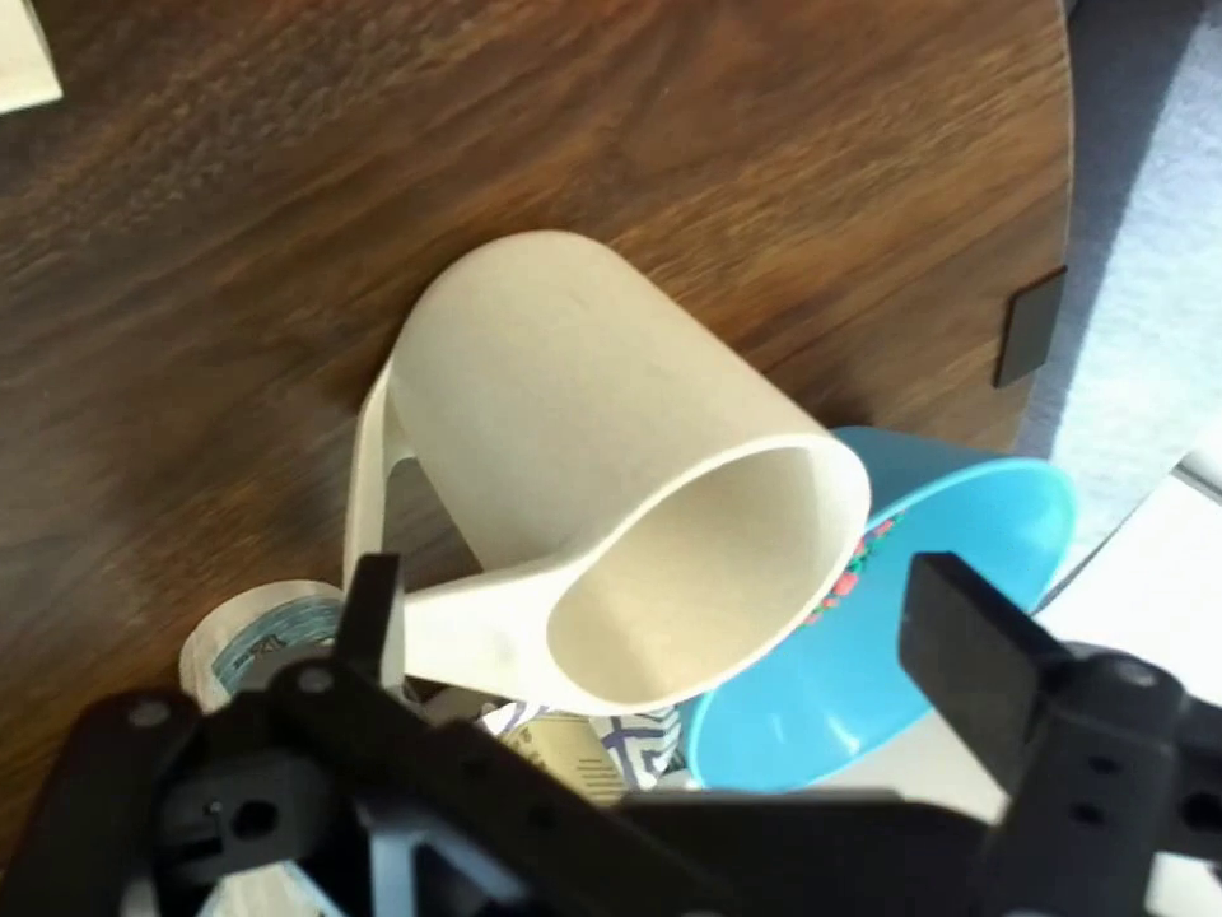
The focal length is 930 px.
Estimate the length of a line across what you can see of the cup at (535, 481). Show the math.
True span ≈ 12.5 cm
Edge pixels: (388, 358), (750, 661)
Span in pixels = sqrt((750 - 388)^2 + (661 - 358)^2) = 472 px
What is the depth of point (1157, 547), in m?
1.744
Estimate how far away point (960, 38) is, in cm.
28.1
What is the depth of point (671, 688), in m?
0.237
